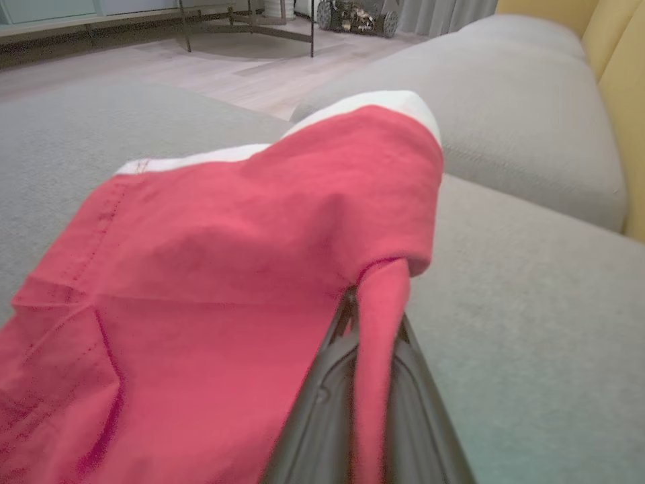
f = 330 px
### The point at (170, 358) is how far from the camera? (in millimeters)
113 millimeters

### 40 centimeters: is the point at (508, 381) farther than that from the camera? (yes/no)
no

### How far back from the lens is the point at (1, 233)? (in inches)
9.1 inches

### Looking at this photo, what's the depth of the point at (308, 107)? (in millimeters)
580 millimeters

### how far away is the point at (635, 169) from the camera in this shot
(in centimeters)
47.6 centimeters

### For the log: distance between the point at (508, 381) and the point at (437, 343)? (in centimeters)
3.8 centimeters

